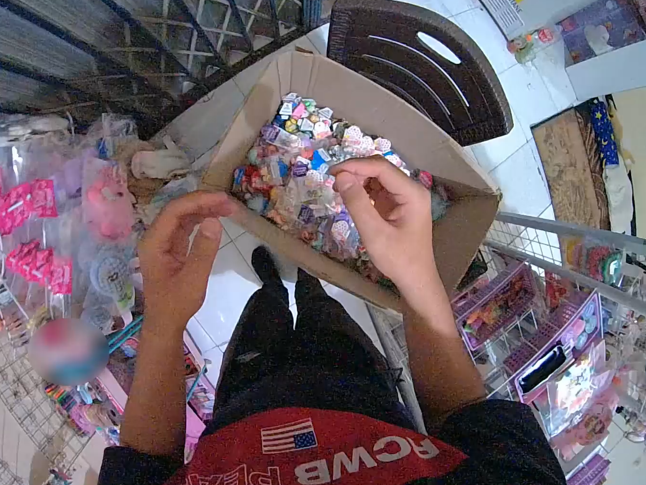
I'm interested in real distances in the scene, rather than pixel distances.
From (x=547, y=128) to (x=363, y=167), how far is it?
163.8cm

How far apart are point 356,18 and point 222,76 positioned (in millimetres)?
904

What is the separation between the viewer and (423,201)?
9.48 inches

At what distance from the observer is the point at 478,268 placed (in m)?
0.88

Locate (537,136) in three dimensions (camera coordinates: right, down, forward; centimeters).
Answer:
(120.7, -54.9, 123.8)

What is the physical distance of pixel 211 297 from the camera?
1.29 meters

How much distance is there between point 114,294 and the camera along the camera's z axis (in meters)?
0.34

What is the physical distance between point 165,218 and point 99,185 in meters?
0.18

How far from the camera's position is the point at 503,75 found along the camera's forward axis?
1212 mm

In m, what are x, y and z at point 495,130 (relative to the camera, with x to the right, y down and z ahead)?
(0.333, -0.204, 0.463)

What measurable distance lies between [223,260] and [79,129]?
90.4 cm

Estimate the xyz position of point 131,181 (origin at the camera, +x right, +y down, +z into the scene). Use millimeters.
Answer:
(-364, -112, 468)

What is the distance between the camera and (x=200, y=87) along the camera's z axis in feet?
3.59

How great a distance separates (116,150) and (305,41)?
39.43 inches

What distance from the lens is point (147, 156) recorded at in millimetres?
488

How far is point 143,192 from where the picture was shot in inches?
19.89

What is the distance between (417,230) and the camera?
245 mm
